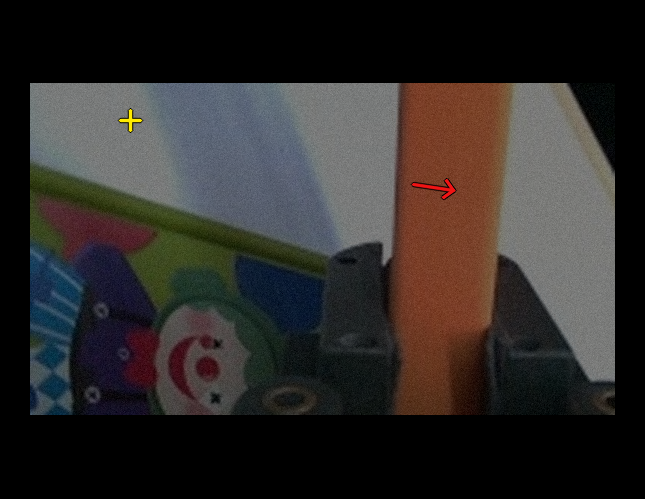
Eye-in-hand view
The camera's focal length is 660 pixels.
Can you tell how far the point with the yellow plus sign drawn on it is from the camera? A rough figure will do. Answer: 178 mm
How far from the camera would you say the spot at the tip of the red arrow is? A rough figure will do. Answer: 74 mm
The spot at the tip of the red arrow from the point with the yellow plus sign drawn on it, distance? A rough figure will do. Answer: 126 mm
